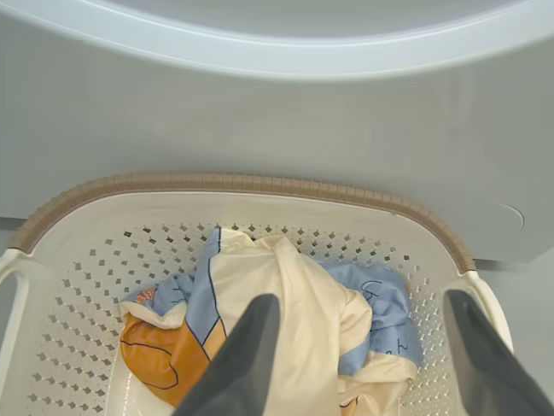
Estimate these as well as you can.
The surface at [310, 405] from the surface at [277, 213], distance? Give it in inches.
Around 4.9 inches
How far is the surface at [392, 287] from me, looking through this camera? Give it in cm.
Around 30.1 centimeters
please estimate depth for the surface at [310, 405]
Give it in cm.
Around 26.3 centimeters
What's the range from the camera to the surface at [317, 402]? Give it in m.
Around 0.264 meters
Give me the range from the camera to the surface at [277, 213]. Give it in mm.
Around 280 millimeters
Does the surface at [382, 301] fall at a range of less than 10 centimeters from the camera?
Nope
